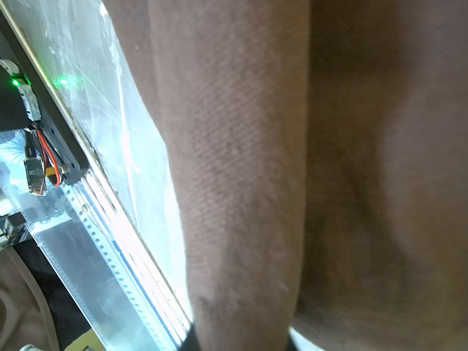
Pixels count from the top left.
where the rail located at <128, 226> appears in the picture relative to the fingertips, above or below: Above.
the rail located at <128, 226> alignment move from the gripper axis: 4.8 inches to the left and 2.7 inches down.
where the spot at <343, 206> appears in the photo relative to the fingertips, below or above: Above.
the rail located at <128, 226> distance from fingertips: 7.2 inches.
